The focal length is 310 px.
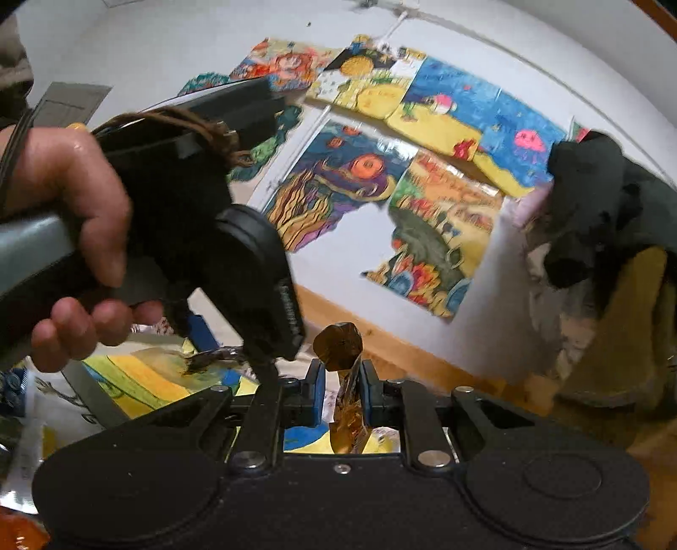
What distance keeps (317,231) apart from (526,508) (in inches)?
28.80

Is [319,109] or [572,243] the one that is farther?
[319,109]

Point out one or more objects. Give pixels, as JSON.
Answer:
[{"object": "amber-wrapped snack", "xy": [343, 381]}]

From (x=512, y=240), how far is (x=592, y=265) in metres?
0.40

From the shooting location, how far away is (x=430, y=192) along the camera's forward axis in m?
0.73

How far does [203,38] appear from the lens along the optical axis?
33.90 inches

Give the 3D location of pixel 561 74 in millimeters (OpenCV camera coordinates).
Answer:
(831, -829, 764)

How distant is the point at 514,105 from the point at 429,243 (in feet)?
1.88

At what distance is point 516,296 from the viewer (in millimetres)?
687

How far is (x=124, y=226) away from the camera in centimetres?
9.5

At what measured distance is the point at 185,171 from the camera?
10.1 centimetres

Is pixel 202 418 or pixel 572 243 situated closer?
pixel 202 418

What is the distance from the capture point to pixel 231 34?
85.0 centimetres

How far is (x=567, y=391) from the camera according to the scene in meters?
0.26

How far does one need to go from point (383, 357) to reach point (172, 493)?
24.07 inches

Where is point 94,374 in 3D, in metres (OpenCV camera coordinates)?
(-0.277, 0.091, 0.263)

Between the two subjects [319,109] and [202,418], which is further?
[319,109]

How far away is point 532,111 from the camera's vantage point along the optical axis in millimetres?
747
